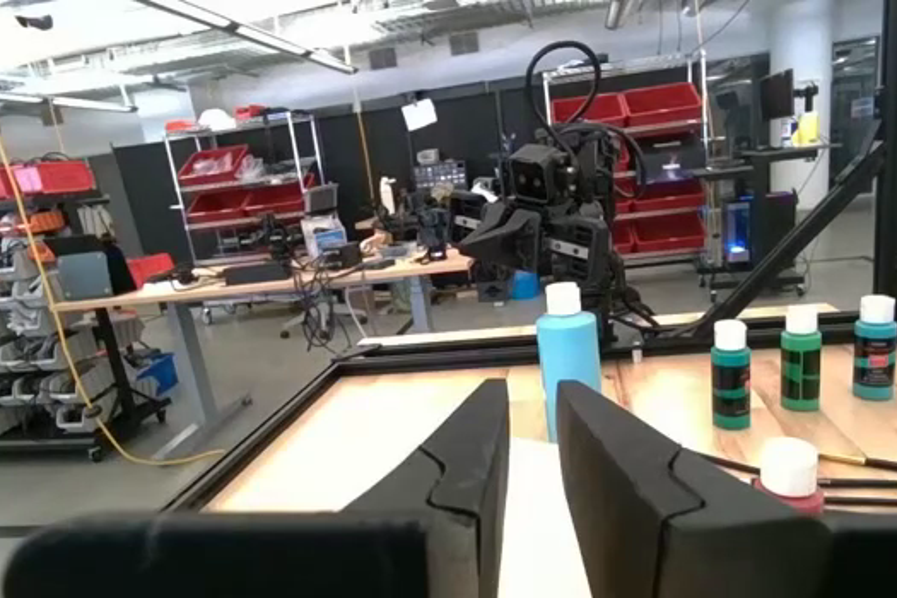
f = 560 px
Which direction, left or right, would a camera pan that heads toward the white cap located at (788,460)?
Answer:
Right
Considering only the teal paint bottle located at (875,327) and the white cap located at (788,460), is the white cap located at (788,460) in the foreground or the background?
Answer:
The foreground
